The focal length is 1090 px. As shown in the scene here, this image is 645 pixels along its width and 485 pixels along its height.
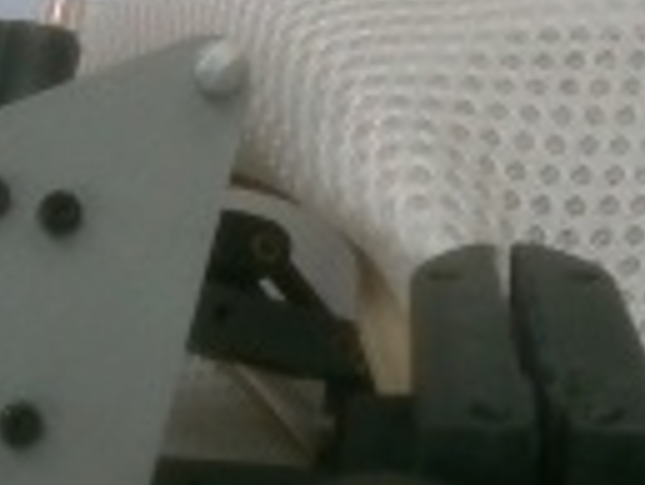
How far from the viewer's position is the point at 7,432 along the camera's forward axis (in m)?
0.106

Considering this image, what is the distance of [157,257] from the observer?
11.2 cm

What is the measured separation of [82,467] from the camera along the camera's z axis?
0.357 feet

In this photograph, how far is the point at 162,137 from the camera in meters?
0.114

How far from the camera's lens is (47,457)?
0.354ft

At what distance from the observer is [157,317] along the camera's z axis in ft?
0.365
